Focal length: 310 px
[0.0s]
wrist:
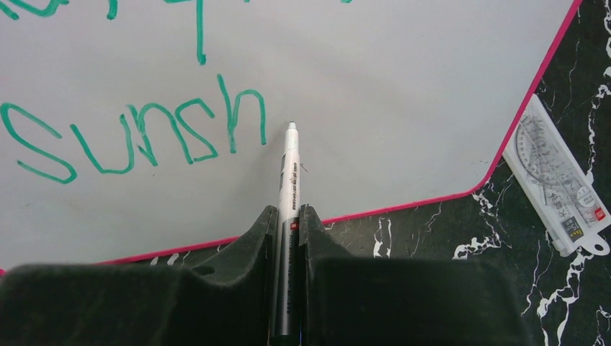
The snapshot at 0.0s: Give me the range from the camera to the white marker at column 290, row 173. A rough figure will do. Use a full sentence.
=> Relative to the camera, the white marker at column 290, row 173 sits at a depth of 0.15 m.
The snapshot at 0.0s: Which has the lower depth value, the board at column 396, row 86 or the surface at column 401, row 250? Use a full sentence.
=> When the board at column 396, row 86 and the surface at column 401, row 250 are compared by distance to the camera, the closer is the board at column 396, row 86.
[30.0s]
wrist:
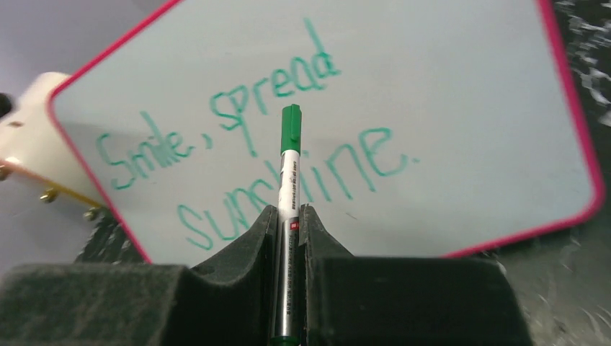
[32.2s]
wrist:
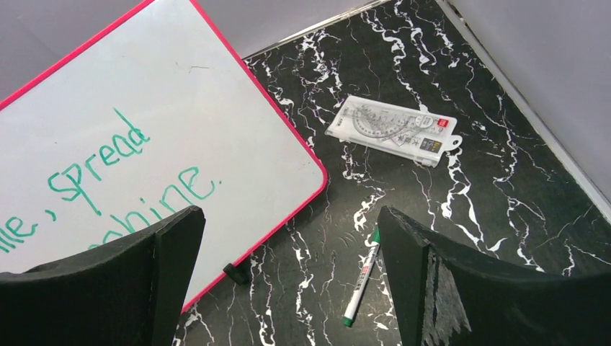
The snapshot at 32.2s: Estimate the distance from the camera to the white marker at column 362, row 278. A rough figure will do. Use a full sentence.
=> By my estimate, the white marker at column 362, row 278 is 0.37 m from the camera.
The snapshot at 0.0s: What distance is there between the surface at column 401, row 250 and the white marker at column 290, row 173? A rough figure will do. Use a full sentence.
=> The estimated distance from the white marker at column 290, row 173 to the surface at column 401, row 250 is 0.21 m.
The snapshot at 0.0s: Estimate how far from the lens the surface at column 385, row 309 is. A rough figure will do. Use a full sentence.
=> The estimated depth of the surface at column 385, row 309 from the camera is 0.03 m.
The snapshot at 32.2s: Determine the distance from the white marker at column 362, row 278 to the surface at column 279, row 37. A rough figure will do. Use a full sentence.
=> A straight line from the white marker at column 362, row 278 to the surface at column 279, row 37 would be 0.54 m long.
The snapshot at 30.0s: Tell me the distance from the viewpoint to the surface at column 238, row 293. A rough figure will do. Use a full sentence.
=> The surface at column 238, row 293 lies at roughly 0.06 m from the camera.
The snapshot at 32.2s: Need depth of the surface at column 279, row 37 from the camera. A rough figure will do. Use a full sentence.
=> Along the camera's viewing axis, the surface at column 279, row 37 is 0.68 m out.
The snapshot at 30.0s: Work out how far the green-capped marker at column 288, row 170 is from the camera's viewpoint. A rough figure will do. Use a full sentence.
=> The camera is separated from the green-capped marker at column 288, row 170 by 0.16 m.
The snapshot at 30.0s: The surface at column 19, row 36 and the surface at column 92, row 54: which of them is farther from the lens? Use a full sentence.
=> As for the surface at column 19, row 36 and the surface at column 92, row 54, the farther away is the surface at column 92, row 54.
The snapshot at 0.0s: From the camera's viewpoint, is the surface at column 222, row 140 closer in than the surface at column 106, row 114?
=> Nope.
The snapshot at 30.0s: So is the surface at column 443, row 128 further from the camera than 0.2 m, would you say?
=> Yep.
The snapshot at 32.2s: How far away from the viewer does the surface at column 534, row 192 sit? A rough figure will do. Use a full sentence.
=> The camera depth at the surface at column 534, row 192 is 0.35 m.
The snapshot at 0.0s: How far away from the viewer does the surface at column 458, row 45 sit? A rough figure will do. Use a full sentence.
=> The image puts the surface at column 458, row 45 at a depth of 0.19 m.
